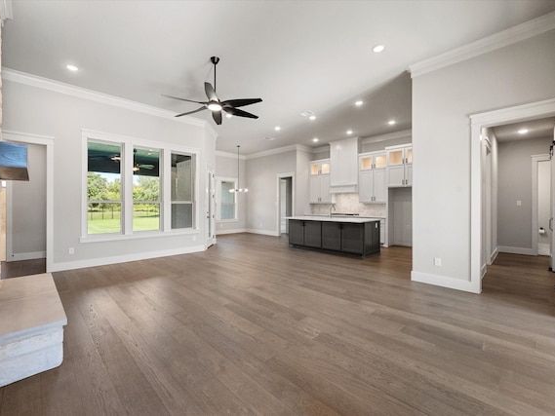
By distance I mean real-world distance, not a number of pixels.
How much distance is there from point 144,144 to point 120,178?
0.88 meters

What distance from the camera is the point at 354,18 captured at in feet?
9.80

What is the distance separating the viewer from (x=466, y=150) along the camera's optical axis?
3.67 meters

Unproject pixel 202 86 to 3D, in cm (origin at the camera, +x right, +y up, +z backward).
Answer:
(-135, 217, -454)

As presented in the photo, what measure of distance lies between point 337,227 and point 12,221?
716 cm

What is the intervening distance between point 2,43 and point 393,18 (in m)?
4.94

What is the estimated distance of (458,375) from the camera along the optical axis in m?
1.85

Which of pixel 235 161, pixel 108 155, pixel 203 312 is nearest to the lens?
pixel 203 312

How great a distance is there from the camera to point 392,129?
7.44 m

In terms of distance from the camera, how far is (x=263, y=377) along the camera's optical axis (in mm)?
1770

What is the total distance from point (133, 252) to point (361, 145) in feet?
23.5

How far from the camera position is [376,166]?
25.5 ft

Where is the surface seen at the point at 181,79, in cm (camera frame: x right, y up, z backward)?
(-162, 216, -426)

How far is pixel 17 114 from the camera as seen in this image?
3.99 meters

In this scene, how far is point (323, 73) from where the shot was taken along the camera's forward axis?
4243 millimetres

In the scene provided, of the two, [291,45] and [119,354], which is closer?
[119,354]

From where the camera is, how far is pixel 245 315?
275 cm

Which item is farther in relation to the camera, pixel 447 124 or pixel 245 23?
pixel 447 124

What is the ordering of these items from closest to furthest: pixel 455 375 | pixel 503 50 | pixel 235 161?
1. pixel 455 375
2. pixel 503 50
3. pixel 235 161

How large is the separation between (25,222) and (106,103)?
10.9 ft

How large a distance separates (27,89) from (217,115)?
125 inches

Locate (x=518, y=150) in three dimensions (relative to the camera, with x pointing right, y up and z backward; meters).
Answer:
(5.80, 1.39, -6.56)

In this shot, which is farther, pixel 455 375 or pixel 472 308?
pixel 472 308
